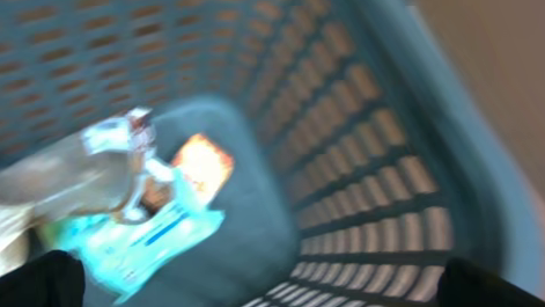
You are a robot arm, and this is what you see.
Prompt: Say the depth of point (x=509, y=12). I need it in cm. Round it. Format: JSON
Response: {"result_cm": 54}

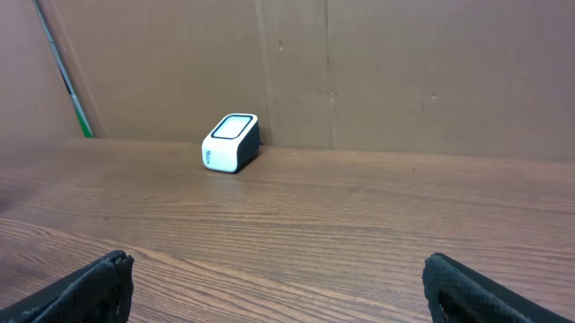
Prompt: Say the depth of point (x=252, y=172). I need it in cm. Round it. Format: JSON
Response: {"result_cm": 59}

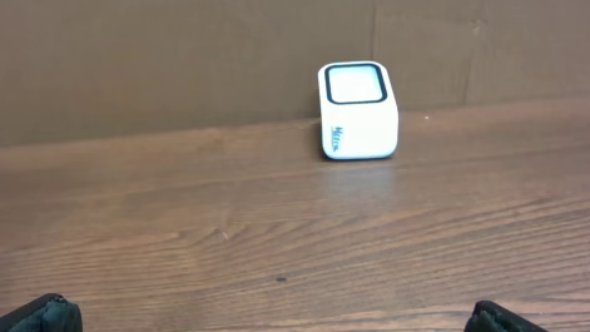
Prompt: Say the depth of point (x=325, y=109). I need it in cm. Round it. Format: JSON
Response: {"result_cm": 49}

